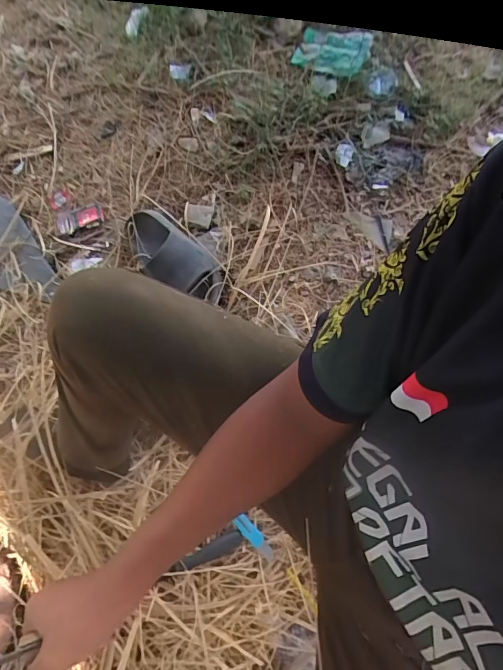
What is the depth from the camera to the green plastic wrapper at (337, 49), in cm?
96.2
